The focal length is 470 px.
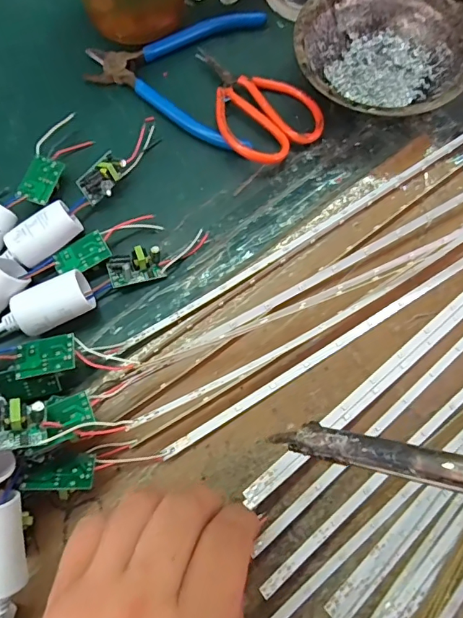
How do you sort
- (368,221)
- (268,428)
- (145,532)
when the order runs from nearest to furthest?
1. (145,532)
2. (268,428)
3. (368,221)

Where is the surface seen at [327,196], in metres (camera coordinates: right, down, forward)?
(0.069, -0.081, 0.335)

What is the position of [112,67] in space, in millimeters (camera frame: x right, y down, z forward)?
(-91, -186, 360)

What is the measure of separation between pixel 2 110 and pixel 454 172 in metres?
0.341

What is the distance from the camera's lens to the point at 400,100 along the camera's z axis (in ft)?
1.146

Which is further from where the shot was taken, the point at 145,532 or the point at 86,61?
the point at 86,61

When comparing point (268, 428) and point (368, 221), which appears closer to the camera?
point (268, 428)

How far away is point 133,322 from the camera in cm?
30.4

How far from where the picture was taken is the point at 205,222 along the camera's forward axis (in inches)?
12.91

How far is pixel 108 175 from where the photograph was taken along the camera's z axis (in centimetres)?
31.7

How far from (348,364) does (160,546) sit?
0.524ft

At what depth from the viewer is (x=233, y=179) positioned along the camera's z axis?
1.110 ft

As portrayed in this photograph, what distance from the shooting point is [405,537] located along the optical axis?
260 mm

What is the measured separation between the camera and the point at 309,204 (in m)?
0.331

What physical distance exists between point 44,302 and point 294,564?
201 mm

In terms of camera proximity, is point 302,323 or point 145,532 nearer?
point 145,532

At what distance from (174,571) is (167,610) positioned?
13 millimetres

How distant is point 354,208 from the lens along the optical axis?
0.322 m

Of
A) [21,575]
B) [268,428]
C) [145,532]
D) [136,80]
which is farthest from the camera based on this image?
[136,80]

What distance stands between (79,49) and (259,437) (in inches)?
12.92

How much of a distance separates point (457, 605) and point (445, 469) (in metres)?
0.115

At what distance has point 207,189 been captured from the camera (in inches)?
13.15

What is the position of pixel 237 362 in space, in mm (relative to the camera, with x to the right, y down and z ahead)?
(4, 34, 293)
